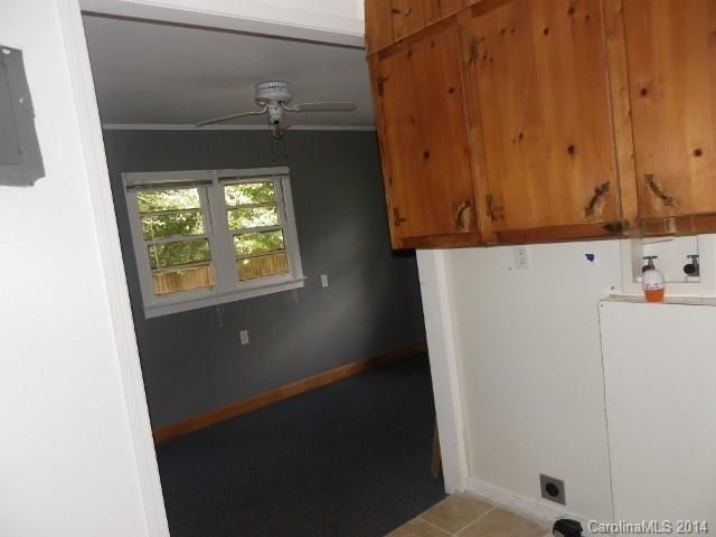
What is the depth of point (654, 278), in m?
1.819
